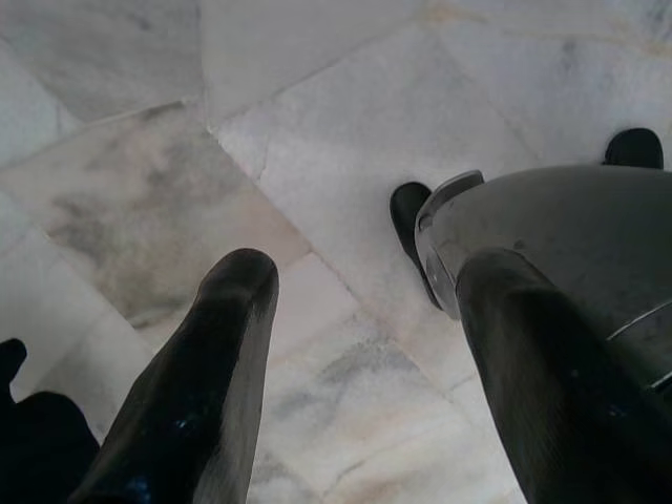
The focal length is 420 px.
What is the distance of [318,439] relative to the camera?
666 millimetres

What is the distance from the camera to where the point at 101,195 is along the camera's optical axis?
2.044ft

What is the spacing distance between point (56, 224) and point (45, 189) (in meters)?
0.054

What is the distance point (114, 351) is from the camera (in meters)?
0.666

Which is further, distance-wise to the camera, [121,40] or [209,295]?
[121,40]

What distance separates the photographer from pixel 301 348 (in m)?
0.638

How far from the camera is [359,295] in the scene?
2.025 feet

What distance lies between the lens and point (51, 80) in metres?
0.600

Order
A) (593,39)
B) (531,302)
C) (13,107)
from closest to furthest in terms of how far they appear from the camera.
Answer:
1. (531,302)
2. (593,39)
3. (13,107)

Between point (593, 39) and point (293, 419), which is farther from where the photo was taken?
point (293, 419)

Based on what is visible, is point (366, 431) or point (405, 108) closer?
point (405, 108)

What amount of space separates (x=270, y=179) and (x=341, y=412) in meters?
0.370

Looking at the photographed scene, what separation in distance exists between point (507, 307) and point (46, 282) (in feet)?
2.497

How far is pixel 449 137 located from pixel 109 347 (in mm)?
607

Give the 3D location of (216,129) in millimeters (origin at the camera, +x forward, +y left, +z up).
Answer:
(590, 172, 181)

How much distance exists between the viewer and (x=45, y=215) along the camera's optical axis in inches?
25.13

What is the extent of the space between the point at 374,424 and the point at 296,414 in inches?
4.80

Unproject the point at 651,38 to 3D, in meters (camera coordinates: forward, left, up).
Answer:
(0.533, -0.397, 0.281)

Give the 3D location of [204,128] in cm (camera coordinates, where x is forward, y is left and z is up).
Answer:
(59.1, 19.0, 18.3)

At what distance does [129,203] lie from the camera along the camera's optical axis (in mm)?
621

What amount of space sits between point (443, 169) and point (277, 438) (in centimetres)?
48.3

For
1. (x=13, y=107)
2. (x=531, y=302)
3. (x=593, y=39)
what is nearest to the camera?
(x=531, y=302)

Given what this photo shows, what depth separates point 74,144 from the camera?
613mm
